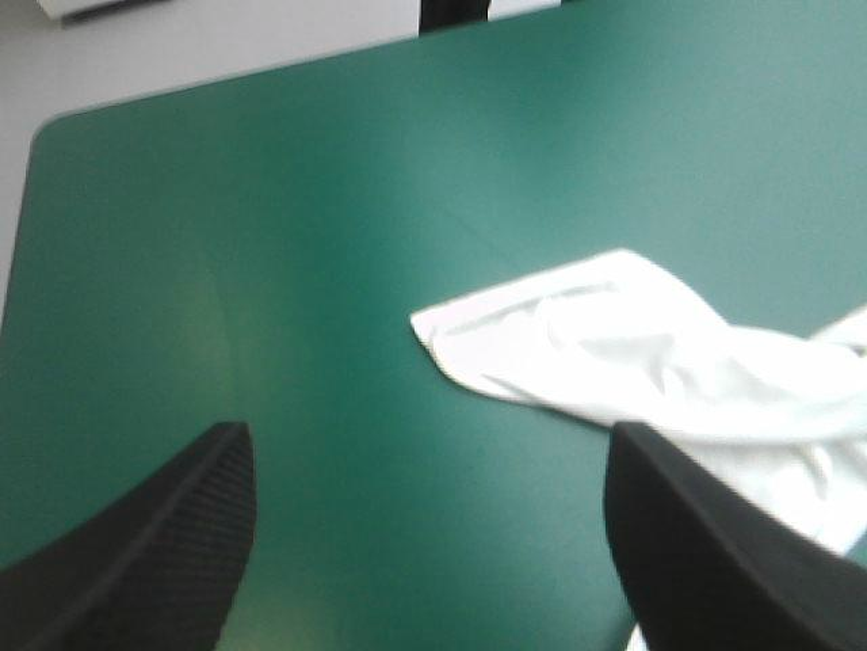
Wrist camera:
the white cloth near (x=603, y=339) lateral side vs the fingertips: Right.
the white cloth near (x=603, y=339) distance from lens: 47.0 cm.
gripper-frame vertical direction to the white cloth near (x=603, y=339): Down.
